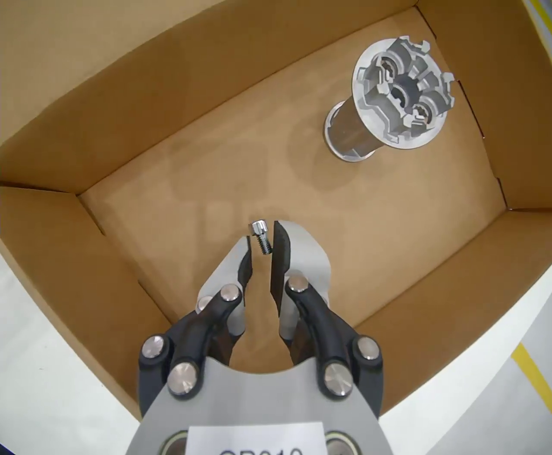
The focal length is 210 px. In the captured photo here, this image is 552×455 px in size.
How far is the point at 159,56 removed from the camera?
0.085 metres

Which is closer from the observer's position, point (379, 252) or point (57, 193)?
point (57, 193)

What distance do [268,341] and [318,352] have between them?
0.126 metres

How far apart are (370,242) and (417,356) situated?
0.283 ft

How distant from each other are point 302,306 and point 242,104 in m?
0.150

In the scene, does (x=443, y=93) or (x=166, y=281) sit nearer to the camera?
(x=443, y=93)

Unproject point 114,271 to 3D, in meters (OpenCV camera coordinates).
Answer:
(-0.107, 0.035, 0.141)

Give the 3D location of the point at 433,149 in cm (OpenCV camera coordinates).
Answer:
(15.0, -6.6, 18.2)

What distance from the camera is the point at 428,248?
0.605 feet

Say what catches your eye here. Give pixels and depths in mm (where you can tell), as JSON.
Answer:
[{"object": "finned hub", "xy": [388, 116], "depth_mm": 106}, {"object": "small bolt", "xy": [259, 236]}, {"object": "cardboard box", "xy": [130, 107], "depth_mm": 102}]

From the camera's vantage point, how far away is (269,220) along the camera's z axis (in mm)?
167

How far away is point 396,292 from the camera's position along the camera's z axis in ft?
0.599

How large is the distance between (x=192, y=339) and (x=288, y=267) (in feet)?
0.164

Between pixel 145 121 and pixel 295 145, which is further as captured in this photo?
pixel 295 145

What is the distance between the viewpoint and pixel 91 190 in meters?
0.151

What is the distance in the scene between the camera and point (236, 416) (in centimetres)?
4.9

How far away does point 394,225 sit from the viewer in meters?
0.180

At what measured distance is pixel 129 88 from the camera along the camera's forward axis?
0.091 metres
